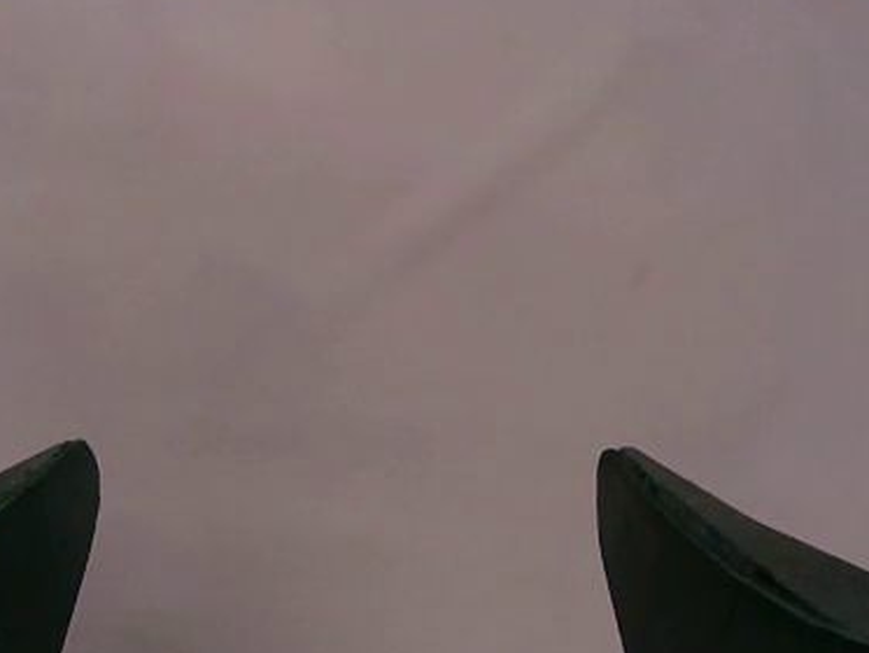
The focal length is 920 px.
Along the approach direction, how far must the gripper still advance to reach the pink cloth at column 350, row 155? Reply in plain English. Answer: Depth-wise, along the approach, the pink cloth at column 350, row 155 lies in front of the fingers by 6.4 in.
